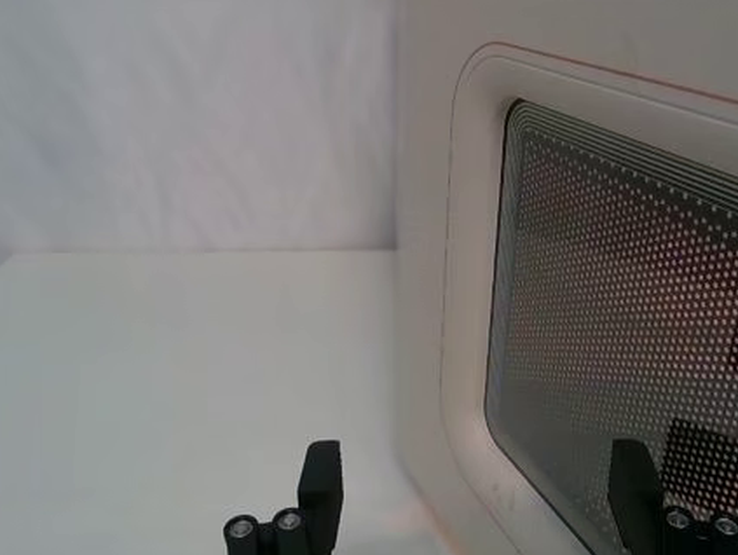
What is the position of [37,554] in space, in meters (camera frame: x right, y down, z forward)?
(-0.145, 0.121, 0.328)

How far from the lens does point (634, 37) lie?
14.8cm

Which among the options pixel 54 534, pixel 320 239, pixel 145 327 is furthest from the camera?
pixel 320 239

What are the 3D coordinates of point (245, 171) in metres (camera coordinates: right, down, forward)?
(-0.097, -0.084, 0.555)

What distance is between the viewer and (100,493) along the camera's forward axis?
1.175 feet

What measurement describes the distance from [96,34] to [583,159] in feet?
1.401

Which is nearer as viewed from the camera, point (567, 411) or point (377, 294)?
point (567, 411)

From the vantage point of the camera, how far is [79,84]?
51.7 cm

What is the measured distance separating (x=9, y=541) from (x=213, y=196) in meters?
0.296

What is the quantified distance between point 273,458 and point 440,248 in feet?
0.585

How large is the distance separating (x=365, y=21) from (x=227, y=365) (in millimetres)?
264

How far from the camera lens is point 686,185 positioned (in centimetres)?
15.6

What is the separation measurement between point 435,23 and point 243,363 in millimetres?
280

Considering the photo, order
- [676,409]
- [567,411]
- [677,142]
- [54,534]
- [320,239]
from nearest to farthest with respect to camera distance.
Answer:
[677,142] → [676,409] → [567,411] → [54,534] → [320,239]

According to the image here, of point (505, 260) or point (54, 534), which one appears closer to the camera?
point (505, 260)

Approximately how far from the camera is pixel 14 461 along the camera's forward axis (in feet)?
1.227

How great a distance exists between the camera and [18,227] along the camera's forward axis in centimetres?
56.7

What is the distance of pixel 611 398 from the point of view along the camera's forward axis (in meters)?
0.197

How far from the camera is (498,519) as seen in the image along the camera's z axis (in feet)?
0.853

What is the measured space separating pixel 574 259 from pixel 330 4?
36.5 centimetres

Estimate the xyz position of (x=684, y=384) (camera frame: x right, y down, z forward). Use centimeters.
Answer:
(7.9, 2.7, 16.8)

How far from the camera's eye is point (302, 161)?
55.4 centimetres

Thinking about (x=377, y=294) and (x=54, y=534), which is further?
(x=377, y=294)
